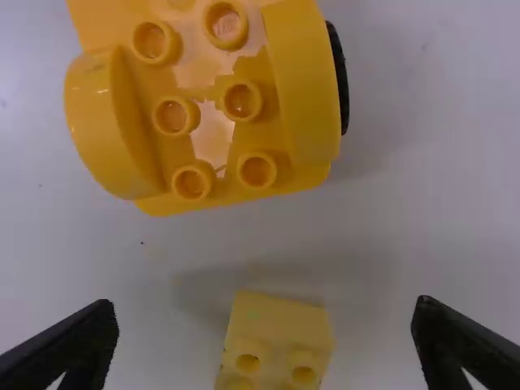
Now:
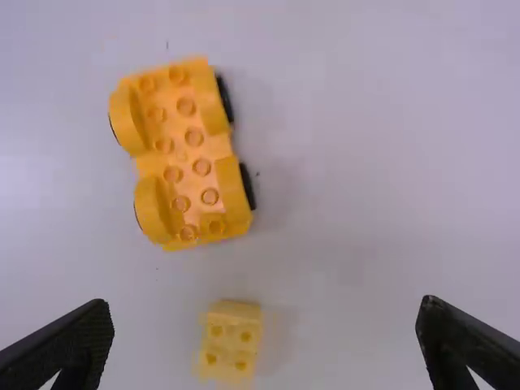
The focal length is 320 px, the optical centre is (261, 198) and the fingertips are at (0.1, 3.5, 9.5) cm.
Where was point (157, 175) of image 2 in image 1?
[120, 41]
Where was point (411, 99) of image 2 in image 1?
out of view
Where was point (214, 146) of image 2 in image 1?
out of view
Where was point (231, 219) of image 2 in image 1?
[295, 156]
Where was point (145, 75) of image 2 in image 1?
out of view
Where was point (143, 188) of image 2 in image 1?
[85, 72]
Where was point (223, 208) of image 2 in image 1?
[274, 128]
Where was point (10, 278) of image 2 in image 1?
out of view
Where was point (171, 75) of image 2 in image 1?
out of view
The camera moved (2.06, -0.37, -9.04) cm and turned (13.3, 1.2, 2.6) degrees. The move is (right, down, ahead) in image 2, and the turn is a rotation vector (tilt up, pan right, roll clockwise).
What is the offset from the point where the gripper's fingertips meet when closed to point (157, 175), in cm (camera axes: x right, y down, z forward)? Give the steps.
Same point in image 1: (120, 41)
Lens distortion: small
With the camera's turn undone = (120, 41) rotated by (-13.3, -1.2, -2.6) degrees = (118, 130)
Parallax in y = 130 − 175 = -45 px
Pixels from centre = 130 − 198 = -68 px
Depth = (focal length × move down − pixels from centre × move ahead) ÷ parallax = (320 × (-0.37) − (-68) × (-9.04)) ÷ (-45) = (-118.4 − 614.72) ÷ (-45) = -733.12 ÷ (-45) = 16.3 cm
Right of the camera = (x − centre x) × depth ÷ focal length = (157 − 261) × 16.3 ÷ 320 = -5.3 cm
Down from the camera = (y − centre y) × depth ÷ focal length = (175 − 198) × 16.3 ÷ 320 = -1.2 cm
From the fingertips = (right, down, depth) − fingertips = (-5.3, -1.2, 16.3) − (0.1, 3.5, 9.5) = (-5.4, -4.7, 6.8) cm
Between the fingers? no
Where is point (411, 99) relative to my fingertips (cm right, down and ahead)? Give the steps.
Same point in image 1: out of view, so can't triangulate
Estimated depth ≈ 17.6 cm
Right of the camera ≈ 8.4 cm
Down from the camera ≈ -5.5 cm
From the fingertips = (right, down, depth) − fingertips = (8.4, -5.5, 17.6) − (0.1, 3.5, 9.5) = (8.3, -9.0, 8.1) cm
Between the fingers? no
